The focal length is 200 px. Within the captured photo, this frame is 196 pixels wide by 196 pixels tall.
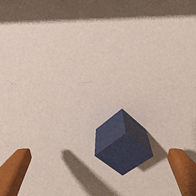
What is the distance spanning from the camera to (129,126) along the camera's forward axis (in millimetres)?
110

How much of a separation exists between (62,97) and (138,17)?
0.059 m

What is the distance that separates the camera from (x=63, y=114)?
0.123 m

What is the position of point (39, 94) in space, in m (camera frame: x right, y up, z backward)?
(-0.033, 0.002, -0.117)

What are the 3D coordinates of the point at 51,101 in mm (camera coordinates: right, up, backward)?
(-28, -2, -119)

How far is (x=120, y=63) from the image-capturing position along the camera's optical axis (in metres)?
0.106

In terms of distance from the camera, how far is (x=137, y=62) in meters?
0.105

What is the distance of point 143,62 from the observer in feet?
0.346

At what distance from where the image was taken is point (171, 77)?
10.9 cm

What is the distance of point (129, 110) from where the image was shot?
0.121 m

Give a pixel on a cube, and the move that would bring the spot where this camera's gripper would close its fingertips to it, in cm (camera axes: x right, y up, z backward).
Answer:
(122,143), offset (1.2, 0.7, 0.5)

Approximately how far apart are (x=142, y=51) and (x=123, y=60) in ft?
0.033

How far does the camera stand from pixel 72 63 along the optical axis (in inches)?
4.20

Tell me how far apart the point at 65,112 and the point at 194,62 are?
0.077m

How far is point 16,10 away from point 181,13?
0.251 ft

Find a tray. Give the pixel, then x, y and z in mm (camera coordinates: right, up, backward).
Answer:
[86, 78], at (-6, 11, -111)
